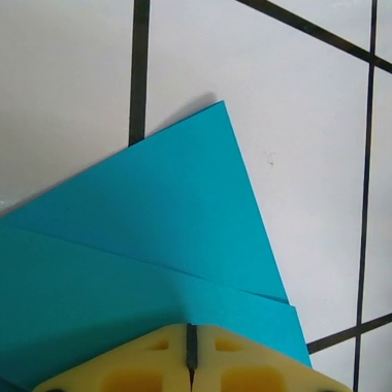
Operator: Could you tell me how far to the left or right the layered paper near (116, 245) is from the fingers (cm)?
Robot: left 1.5 cm
Operator: Is moving up or moving down in the wrist cam view what aims the gripper at the layered paper near (116, 245)?
A) down B) up
Robot: B) up
